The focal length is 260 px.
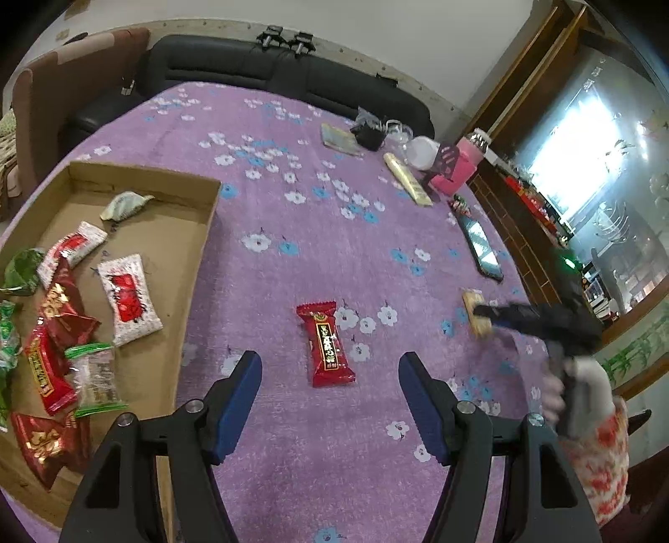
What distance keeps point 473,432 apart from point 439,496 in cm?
18.4

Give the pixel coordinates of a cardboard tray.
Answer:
(208, 217)

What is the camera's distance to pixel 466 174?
18.72 inches

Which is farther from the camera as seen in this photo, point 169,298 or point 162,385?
point 169,298

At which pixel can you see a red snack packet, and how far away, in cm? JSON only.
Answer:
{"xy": [326, 344], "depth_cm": 19.1}

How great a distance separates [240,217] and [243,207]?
1.8 cm

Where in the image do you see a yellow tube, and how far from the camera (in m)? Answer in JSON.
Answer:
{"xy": [407, 179], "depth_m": 0.443}

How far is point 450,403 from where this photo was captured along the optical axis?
0.072 m

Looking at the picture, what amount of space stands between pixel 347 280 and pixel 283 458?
0.565 ft

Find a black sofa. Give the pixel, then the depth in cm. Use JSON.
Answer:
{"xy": [292, 79], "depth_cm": 99.2}

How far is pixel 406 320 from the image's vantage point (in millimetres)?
258

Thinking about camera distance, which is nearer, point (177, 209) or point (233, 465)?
point (233, 465)

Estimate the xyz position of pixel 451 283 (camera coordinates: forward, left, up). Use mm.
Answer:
(334, -169, 6)

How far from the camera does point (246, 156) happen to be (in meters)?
0.304

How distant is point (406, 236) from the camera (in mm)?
350

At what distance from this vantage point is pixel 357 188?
0.370 m

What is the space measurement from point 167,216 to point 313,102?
1290 mm

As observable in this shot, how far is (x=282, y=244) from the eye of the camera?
0.809ft

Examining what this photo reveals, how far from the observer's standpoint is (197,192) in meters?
0.209

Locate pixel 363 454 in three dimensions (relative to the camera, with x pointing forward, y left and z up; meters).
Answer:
(0.161, -0.025, -0.124)

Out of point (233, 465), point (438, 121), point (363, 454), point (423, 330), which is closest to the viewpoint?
point (233, 465)

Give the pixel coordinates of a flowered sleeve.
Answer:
(602, 455)

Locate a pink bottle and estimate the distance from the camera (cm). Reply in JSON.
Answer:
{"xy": [464, 166], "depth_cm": 45.9}
